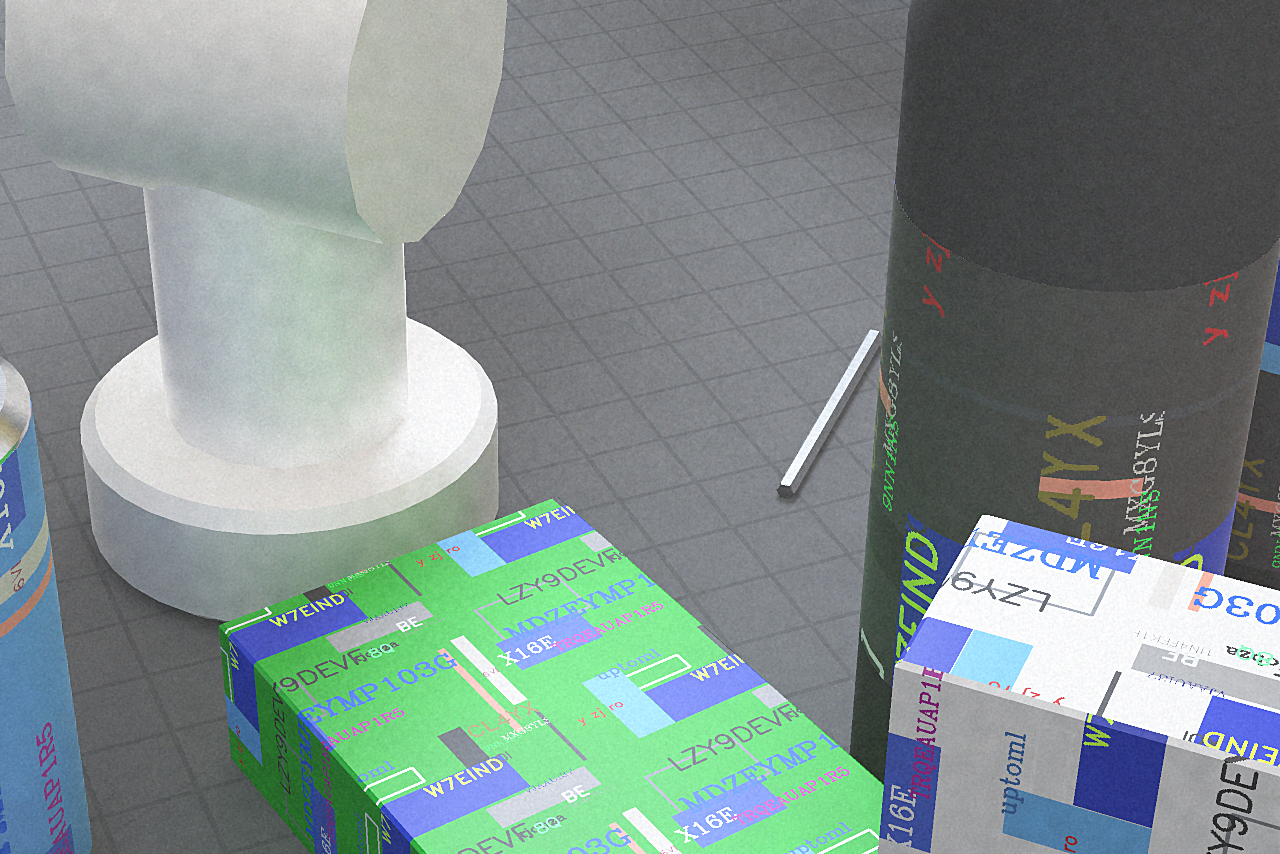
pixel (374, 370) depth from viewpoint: 62 cm
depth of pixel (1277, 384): 59 cm
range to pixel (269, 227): 59 cm
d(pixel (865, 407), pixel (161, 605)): 20 cm
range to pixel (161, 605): 63 cm
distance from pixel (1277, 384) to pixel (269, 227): 23 cm
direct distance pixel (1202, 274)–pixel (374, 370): 22 cm
